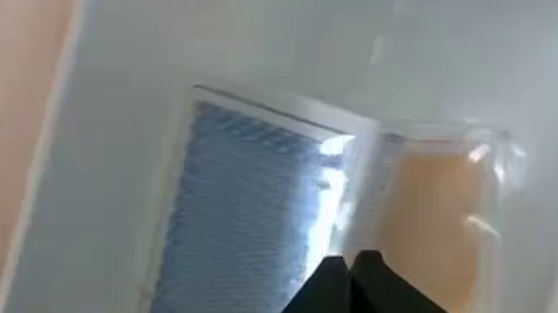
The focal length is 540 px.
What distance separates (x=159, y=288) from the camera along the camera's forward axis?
0.190m

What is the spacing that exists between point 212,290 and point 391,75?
9.4 centimetres

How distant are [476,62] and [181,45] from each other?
0.325 feet

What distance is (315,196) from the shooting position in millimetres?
173

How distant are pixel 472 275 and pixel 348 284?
9.7 cm

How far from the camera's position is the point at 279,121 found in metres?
0.177

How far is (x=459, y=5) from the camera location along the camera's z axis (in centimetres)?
17.1

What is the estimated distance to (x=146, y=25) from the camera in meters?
0.193

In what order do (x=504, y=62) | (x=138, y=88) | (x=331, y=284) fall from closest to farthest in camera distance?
(x=331, y=284) < (x=504, y=62) < (x=138, y=88)

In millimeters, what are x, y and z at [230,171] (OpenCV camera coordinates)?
(-16, 5, 182)

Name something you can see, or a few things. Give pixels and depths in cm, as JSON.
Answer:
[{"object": "blue card", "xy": [240, 226], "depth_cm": 18.0}, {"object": "orange card", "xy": [439, 226], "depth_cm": 17.1}]

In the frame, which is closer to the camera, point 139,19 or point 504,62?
point 504,62

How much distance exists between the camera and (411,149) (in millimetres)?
170

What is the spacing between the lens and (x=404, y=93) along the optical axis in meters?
0.171

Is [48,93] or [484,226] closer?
[484,226]

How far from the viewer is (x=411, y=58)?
6.77 inches

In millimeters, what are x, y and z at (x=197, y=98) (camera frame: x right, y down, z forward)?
(-27, -19, 184)

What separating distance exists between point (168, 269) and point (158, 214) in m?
0.020
